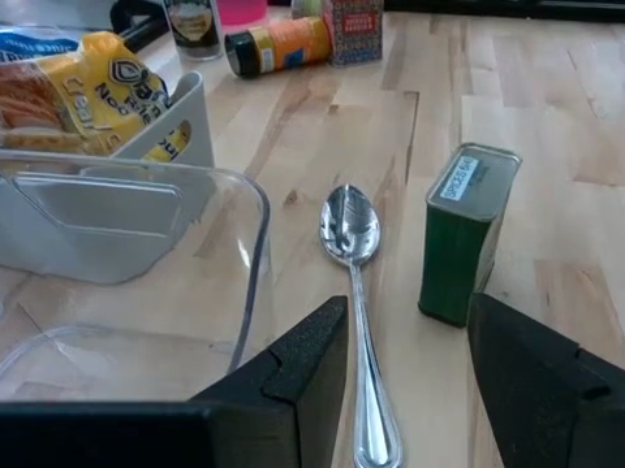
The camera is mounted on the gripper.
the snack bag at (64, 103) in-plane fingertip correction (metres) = left: 0.17 and up: 0.05
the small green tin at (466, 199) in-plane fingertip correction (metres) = right: 0.03 and up: 0.01
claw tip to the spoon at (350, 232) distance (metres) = 0.16
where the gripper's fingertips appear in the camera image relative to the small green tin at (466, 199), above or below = below
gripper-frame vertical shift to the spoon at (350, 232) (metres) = down: 0.03
